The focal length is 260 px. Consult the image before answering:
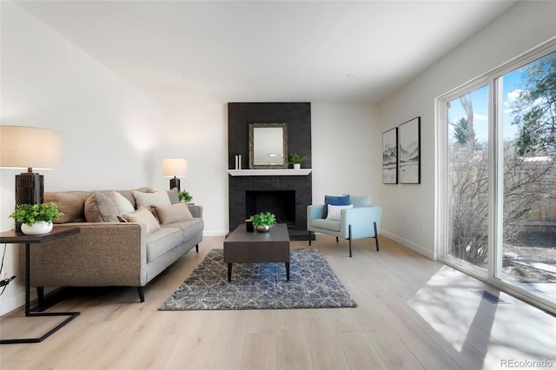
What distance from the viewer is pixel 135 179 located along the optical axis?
4.26m

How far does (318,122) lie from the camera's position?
5.36m

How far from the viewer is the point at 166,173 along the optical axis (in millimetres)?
4438

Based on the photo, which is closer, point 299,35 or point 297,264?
point 299,35

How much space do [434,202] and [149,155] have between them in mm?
4624

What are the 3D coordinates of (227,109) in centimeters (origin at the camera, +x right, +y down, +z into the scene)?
(-101, -151, 522)

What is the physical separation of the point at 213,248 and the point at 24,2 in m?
3.40

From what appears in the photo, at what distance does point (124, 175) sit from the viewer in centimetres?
398

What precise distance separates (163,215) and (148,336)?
1.82m

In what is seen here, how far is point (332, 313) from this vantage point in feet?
6.77

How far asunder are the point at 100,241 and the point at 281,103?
394cm

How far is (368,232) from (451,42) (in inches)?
101

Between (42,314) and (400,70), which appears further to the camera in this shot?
(400,70)

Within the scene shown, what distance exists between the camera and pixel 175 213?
11.6 ft

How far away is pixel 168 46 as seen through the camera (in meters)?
2.96

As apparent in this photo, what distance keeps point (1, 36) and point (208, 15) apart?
170cm

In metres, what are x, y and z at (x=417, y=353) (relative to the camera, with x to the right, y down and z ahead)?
(0.83, 1.00, 1.57)

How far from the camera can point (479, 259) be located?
112 inches

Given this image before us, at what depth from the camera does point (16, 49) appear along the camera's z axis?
7.51 feet

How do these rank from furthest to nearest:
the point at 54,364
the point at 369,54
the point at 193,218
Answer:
the point at 193,218 → the point at 369,54 → the point at 54,364

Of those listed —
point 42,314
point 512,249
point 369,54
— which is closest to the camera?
point 42,314

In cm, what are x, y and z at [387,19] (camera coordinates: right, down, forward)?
(103, -156, 248)

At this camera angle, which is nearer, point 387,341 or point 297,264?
point 387,341
